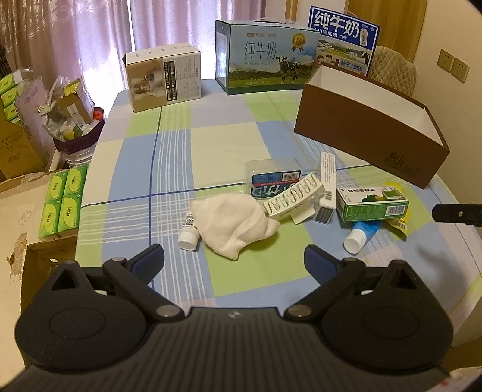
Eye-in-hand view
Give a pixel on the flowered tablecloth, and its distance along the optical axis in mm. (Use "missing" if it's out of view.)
missing

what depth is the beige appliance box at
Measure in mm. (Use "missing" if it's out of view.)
473 millimetres

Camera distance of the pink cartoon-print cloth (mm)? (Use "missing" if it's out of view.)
missing

